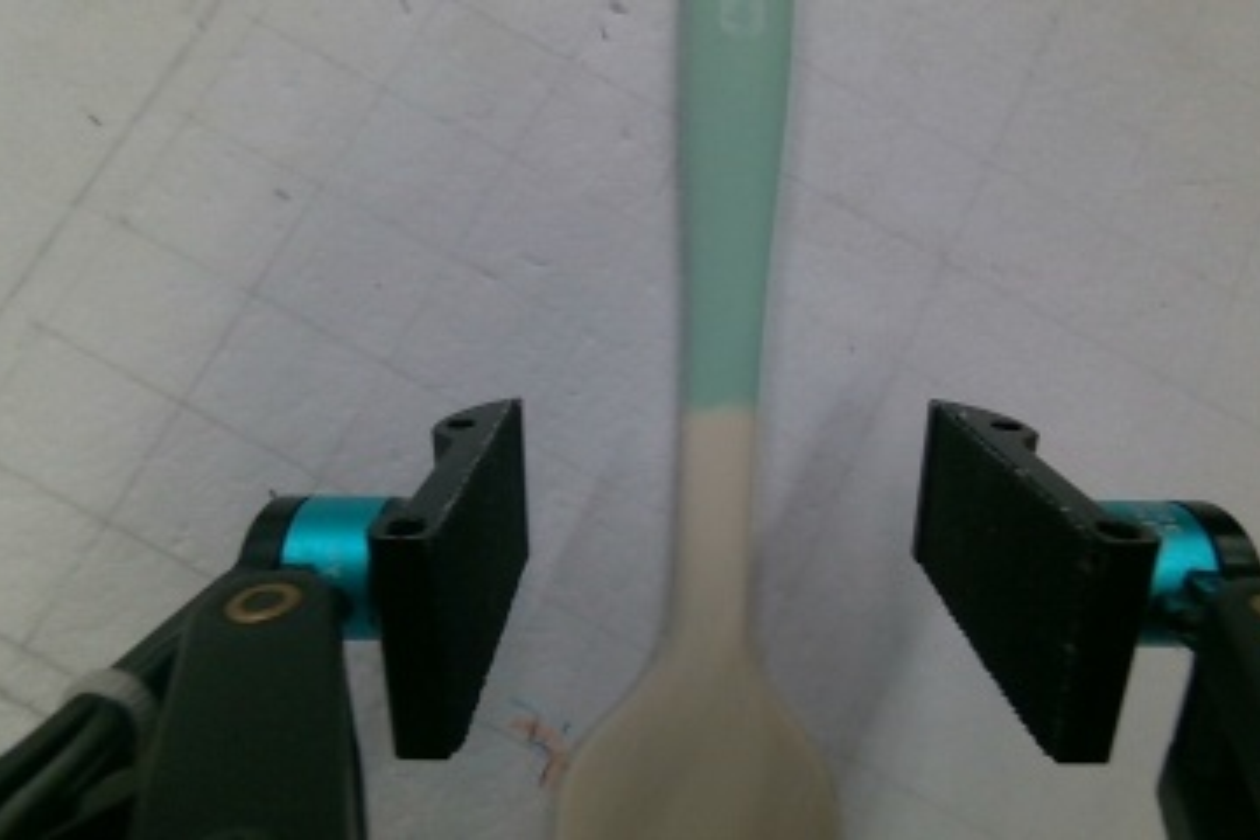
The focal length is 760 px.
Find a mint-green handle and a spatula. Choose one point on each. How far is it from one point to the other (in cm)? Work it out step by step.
Mint-green handle: pixel (719, 253), depth ≈ 12.3 cm
Spatula: pixel (698, 768), depth ≈ 11.0 cm
Offset across the image ≈ 7.8 cm
Depth offset = 12.3 - 11.0 = 1.3 cm
Total distance = √(offset across the image² + depth offset²) = √(7.8² + 1.3²) = 7.9 cm
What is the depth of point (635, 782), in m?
0.109
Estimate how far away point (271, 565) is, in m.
0.073
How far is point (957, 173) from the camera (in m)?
0.129
